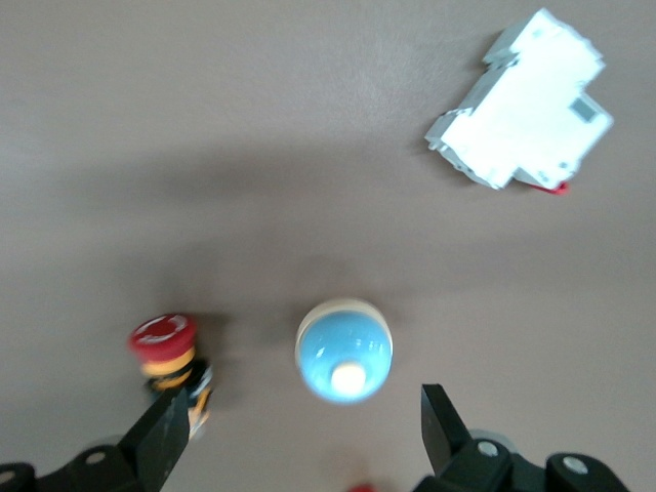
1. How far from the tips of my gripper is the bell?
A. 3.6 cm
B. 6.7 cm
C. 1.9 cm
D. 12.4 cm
B. 6.7 cm
